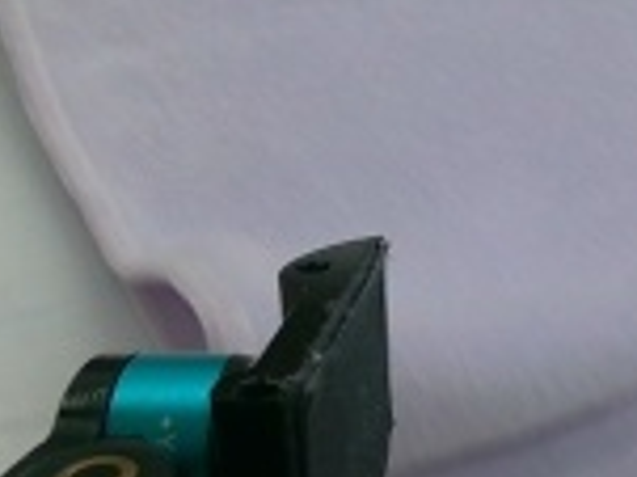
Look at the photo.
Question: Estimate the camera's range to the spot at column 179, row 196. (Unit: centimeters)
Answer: 21.3 cm

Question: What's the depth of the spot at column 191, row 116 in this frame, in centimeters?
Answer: 23.1 cm

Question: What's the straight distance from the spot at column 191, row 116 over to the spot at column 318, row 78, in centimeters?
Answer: 3.6 cm

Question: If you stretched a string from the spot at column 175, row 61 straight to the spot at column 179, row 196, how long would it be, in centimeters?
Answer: 4.7 cm

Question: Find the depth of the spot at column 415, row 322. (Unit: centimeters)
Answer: 17.8 cm

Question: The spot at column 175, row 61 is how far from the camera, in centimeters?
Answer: 24.4 cm

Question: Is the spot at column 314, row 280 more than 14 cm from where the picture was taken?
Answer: no

